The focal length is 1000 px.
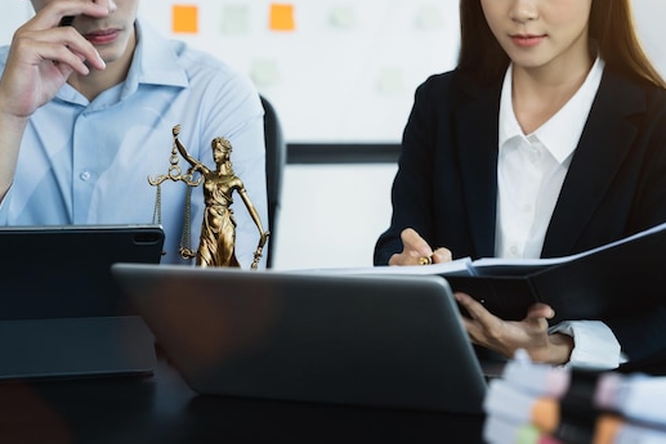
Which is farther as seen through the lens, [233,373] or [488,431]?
[233,373]

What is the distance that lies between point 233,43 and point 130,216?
6.70 ft

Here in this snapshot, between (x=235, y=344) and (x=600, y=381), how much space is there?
506 mm

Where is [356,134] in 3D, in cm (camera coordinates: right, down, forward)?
(9, -34, 389)

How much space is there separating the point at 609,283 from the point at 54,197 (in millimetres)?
1097

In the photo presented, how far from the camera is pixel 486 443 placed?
0.86 meters

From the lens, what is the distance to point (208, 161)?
185 cm

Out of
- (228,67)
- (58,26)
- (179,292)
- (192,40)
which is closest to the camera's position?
(179,292)

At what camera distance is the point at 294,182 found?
3.90 meters

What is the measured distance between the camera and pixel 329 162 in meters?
3.90

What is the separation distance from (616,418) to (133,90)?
1.51m

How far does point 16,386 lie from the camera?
1.07 meters

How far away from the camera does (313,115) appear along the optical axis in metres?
3.84

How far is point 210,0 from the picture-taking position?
3.71 metres

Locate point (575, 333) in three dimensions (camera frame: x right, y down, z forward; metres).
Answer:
(0.31, 0.14, 1.27)

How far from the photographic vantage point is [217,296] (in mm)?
908

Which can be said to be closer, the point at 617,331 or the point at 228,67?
the point at 617,331

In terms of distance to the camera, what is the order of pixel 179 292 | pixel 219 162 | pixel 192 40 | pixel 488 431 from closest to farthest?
pixel 488 431, pixel 179 292, pixel 219 162, pixel 192 40

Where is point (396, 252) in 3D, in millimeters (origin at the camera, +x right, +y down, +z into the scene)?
(106, 52, 1676)

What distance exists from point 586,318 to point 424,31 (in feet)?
8.99

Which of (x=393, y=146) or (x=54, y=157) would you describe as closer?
(x=54, y=157)

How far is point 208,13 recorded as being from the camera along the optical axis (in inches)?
146

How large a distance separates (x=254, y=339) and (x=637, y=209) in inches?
35.7
